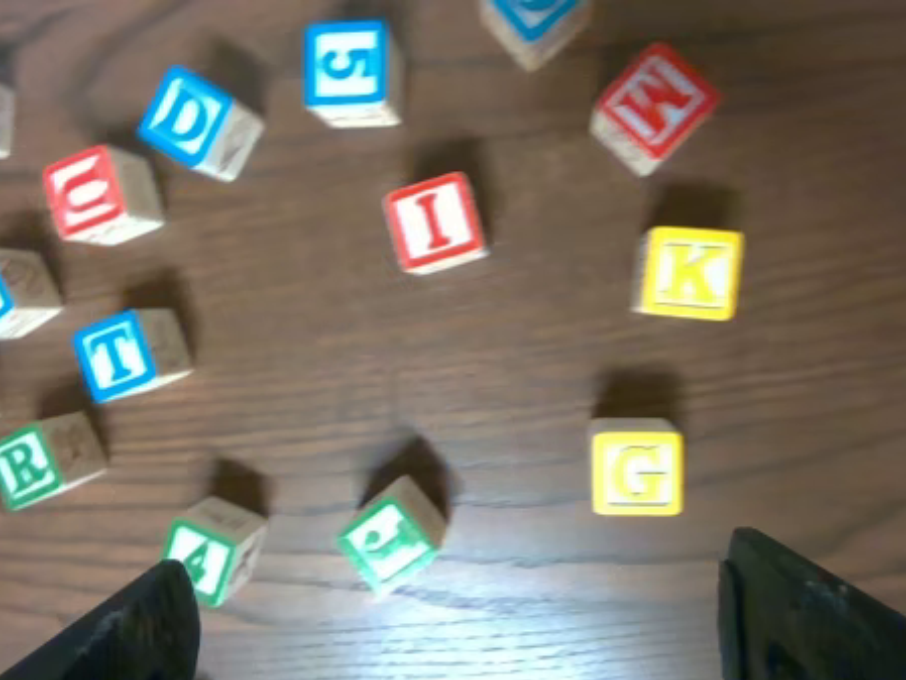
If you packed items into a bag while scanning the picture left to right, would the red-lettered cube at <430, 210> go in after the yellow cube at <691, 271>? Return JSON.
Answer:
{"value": "no"}
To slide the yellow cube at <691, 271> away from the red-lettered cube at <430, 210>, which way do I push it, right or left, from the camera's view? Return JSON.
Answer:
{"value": "right"}
